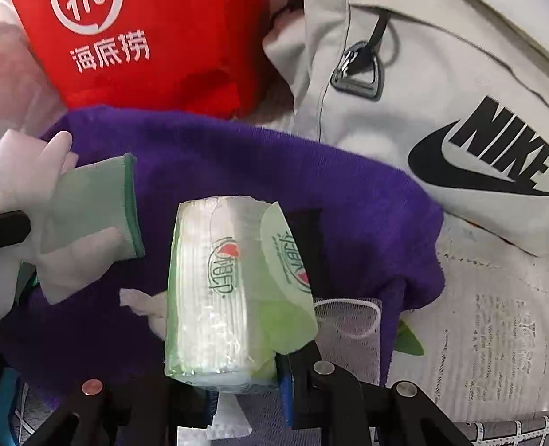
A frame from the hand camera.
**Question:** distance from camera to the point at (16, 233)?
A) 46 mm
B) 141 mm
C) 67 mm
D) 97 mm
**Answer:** D

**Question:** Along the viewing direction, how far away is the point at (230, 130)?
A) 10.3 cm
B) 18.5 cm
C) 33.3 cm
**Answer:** B

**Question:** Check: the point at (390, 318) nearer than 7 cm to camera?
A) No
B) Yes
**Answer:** A

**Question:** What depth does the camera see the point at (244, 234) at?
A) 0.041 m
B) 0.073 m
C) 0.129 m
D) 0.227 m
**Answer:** B

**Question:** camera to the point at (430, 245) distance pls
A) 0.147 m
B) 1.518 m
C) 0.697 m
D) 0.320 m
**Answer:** A

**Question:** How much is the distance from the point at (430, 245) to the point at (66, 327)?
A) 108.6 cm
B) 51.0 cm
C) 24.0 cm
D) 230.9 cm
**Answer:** C

